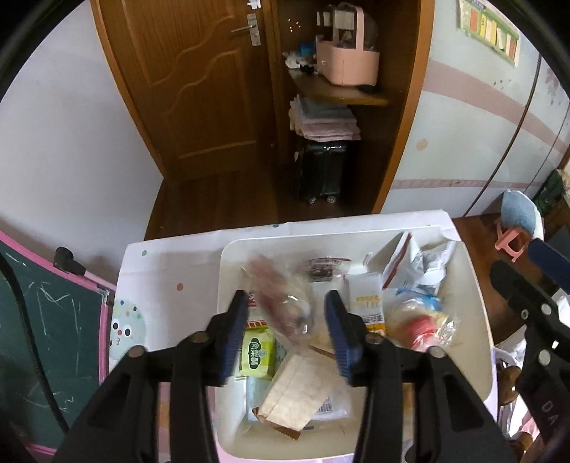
- The surface at (199,355) or the surface at (321,396): which one is farther away from the camera?
- The surface at (321,396).
- If I'm looking through this camera, how far away is the surface at (324,363)? (in millimetres)
- 184 mm.
- Is it the surface at (274,253) or the surface at (149,184) that's farther from the camera?
- The surface at (149,184).
- Depth order question: does the surface at (254,322) come after the surface at (288,204) going away from the camera? (yes/no)
- No.
- Report the point-to-point distance between the surface at (149,184) and the surface at (274,253). (in millimetres)
- 1319 mm.
